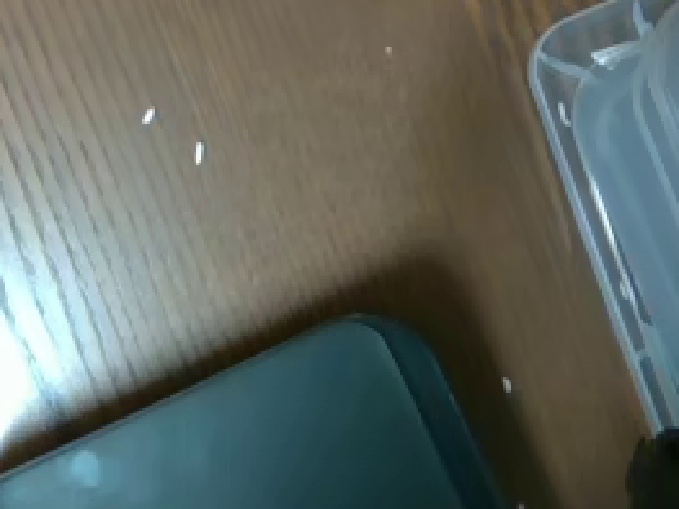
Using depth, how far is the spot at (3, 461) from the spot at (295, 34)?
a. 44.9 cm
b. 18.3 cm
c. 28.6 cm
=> b
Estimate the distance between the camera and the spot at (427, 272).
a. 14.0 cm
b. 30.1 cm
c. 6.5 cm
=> b
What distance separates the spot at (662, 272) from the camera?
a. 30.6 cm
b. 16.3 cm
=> a
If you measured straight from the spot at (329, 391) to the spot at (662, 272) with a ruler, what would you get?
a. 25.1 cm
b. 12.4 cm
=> b
